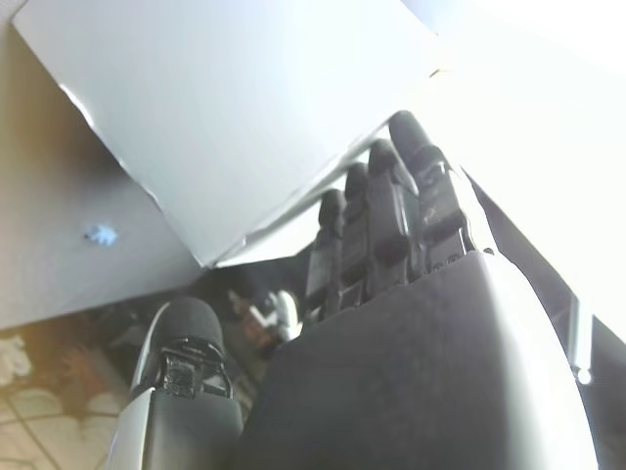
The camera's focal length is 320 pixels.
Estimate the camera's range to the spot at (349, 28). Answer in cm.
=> 13.2
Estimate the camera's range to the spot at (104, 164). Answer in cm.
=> 28.1
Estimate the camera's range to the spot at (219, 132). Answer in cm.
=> 13.7
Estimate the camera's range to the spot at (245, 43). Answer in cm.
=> 13.6
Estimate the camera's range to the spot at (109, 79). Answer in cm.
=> 14.3
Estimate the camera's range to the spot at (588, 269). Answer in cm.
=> 43.3
